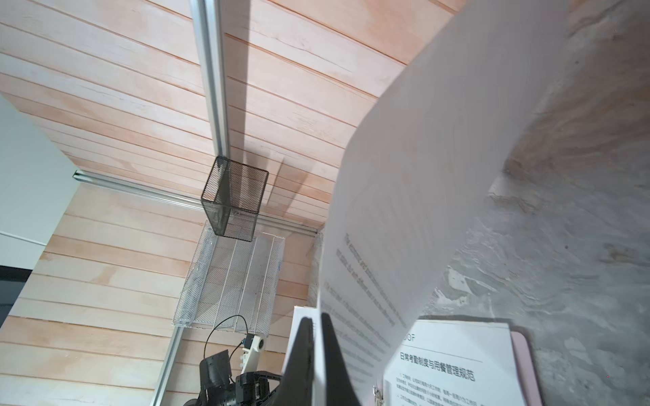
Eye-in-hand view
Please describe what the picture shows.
A gripper is at a raised sheet of printed paper above a grey marbled surface, with more printed pages below and wire racks against a wooden plank wall.
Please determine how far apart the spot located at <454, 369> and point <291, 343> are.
Roughly 38.6 cm.
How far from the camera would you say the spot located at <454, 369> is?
25.3 cm.
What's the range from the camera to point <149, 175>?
Estimated at 81.3 cm.
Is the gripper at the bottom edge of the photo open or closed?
It appears nearly or fully closed.
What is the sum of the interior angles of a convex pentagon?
The interior angles of a convex pentagon sum to 540 degrees.
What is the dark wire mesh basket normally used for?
It is normally used for holding and organising small items.
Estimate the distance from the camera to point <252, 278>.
It's 80.7 cm away.
